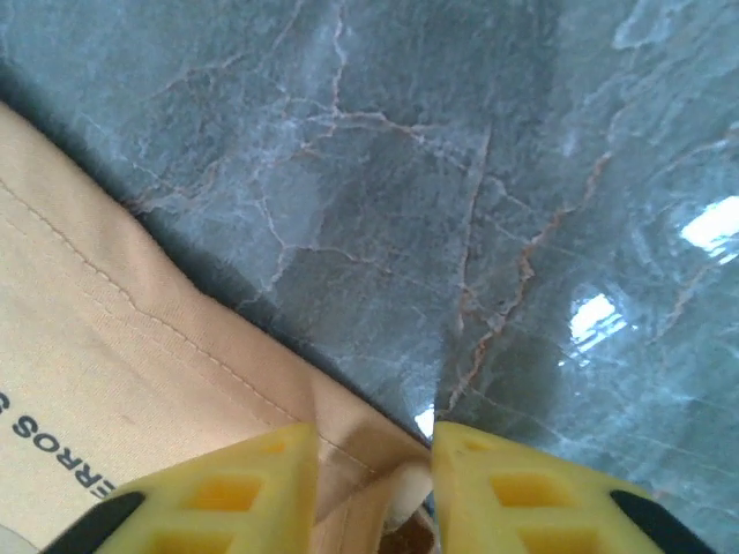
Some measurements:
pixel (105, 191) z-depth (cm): 8.4
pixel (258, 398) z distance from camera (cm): 9.2
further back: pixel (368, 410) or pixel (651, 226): pixel (368, 410)
